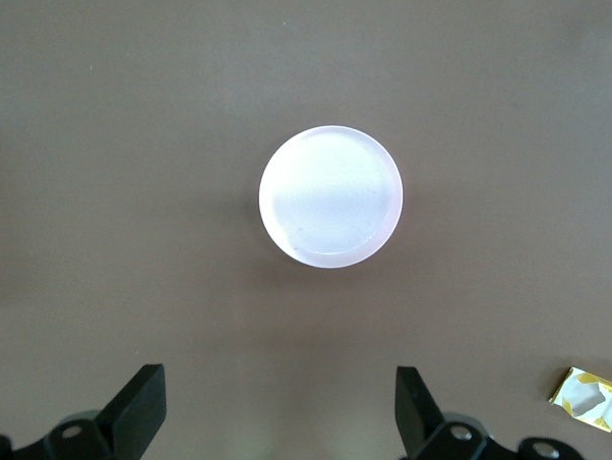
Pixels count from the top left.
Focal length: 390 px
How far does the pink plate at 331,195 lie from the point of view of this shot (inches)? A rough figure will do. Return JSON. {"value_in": 20}
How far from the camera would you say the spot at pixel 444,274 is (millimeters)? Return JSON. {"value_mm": 553}
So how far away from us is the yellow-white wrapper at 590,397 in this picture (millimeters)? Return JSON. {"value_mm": 590}
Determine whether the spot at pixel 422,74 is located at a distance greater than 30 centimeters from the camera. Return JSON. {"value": true}
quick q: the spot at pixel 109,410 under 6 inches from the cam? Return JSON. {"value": true}
